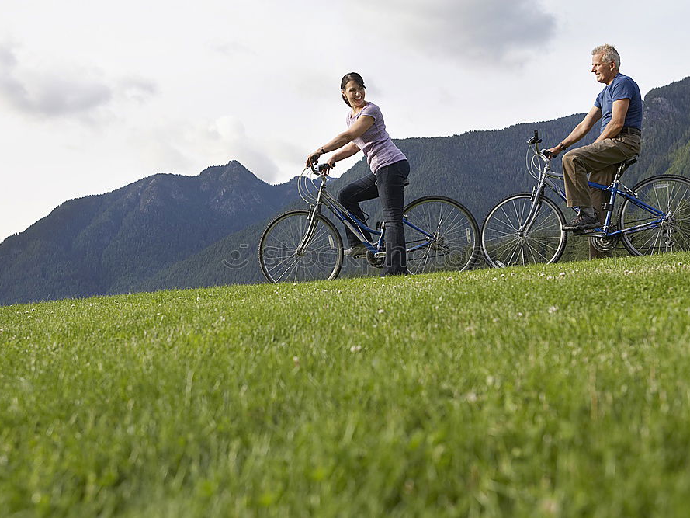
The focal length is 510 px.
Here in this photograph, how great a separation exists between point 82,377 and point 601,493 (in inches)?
119

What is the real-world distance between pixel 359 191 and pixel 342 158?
74 centimetres

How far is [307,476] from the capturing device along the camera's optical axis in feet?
5.67

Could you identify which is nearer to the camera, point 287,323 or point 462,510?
point 462,510

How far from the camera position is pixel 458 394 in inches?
91.6

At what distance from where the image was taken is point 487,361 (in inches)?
108

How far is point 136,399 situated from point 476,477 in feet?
6.15

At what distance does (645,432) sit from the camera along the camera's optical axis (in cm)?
173

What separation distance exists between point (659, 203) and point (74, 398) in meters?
10.3

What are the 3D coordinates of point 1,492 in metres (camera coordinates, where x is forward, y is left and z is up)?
(1.80, 1.20, -0.82)

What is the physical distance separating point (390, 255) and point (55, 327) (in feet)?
18.8

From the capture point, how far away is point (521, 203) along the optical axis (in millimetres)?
10280

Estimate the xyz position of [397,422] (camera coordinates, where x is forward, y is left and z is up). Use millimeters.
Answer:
(2059, -215, -665)

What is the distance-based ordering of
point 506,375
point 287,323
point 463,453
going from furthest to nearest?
1. point 287,323
2. point 506,375
3. point 463,453

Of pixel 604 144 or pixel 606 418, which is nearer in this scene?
pixel 606 418

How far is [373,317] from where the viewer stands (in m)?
4.53

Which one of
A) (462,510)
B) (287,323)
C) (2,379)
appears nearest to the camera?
(462,510)

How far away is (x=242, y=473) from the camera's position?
6.06 feet

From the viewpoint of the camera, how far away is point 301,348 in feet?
11.5

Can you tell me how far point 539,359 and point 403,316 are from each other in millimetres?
1836

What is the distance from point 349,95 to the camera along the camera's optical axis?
930 centimetres

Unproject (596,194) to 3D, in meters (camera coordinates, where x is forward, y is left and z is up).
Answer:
(9.73, -4.86, 1.25)

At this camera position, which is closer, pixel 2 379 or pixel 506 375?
pixel 506 375
